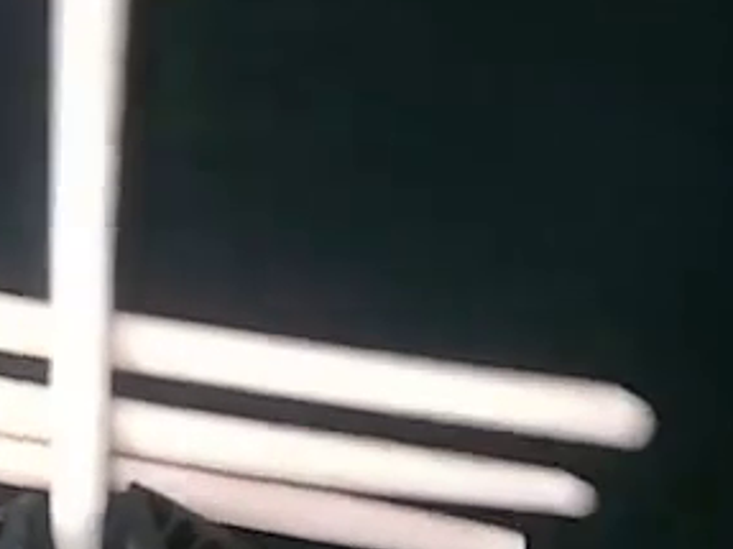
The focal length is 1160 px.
**What distance is the surface at (208, 389) from the camera at, in centimetres? Answer in JSON.**
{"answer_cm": 12.2}

**What distance is the surface at (670, 118) from the camera at, in centimetres? Answer in JSON.**
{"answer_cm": 11.9}

**What distance is the single pale wooden chopstick at (90, 162) from the camera at, in centimetres? Answer in JSON.**
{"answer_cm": 11.3}

**What distance is the surface at (392, 289) from the camera at, in centimetres? Answer in JSON.**
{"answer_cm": 12.0}

**What distance is the surface at (537, 121) from the camera at, in centimetres? Answer in JSON.**
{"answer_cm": 11.7}

**What distance is the surface at (499, 210) from the camera at, in centimetres? Answer in JSON.**
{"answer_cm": 12.0}

**distance from camera to the surface at (8, 514), in centimetres? Answer in JSON.**
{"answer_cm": 11.7}

